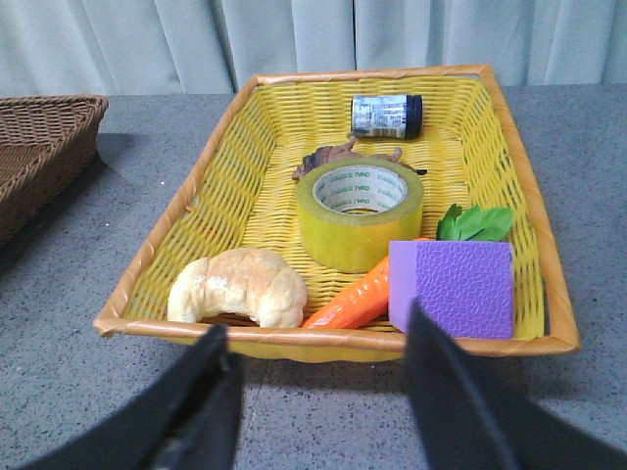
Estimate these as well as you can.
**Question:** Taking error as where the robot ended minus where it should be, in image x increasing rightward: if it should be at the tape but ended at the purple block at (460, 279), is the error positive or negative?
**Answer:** positive

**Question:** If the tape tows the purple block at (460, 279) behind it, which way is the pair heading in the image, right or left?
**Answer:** left

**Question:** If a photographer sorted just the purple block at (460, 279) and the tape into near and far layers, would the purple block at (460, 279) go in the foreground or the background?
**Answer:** the foreground

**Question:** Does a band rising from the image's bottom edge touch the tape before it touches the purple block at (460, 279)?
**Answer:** no

